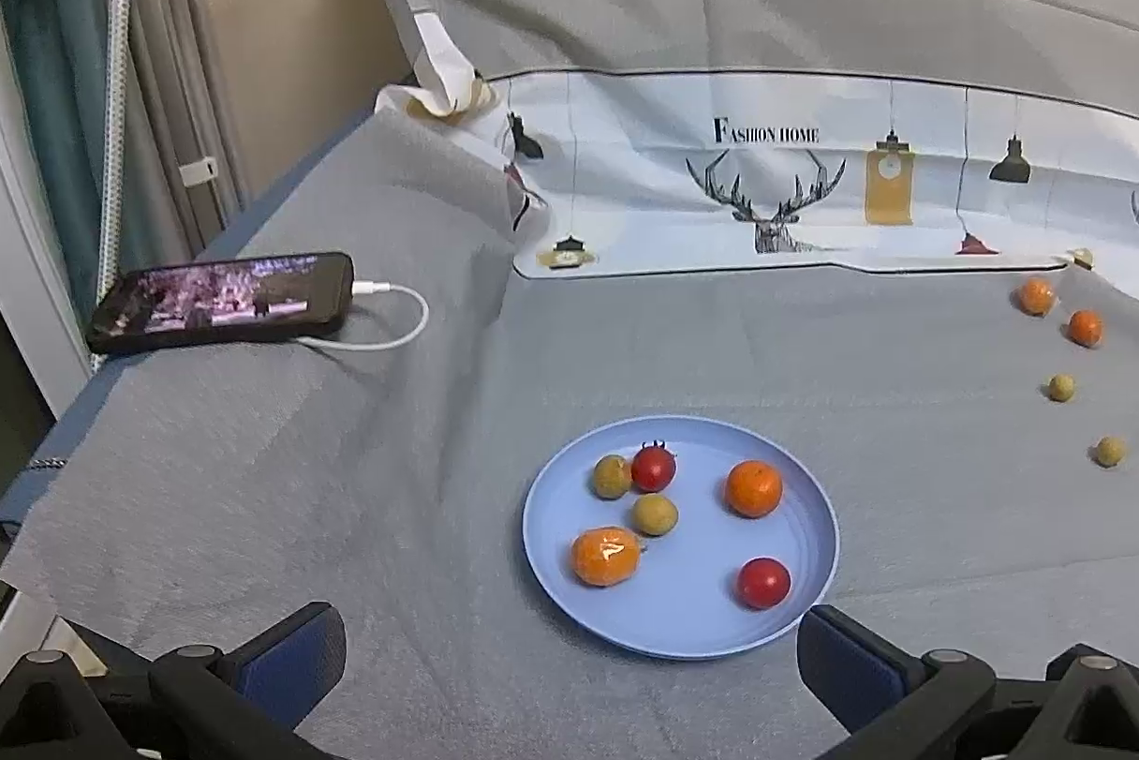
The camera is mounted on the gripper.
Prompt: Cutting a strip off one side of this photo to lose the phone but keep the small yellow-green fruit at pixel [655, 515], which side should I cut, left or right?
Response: left

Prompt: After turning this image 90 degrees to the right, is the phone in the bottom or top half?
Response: top

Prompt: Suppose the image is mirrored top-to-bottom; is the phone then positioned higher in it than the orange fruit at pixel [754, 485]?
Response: no

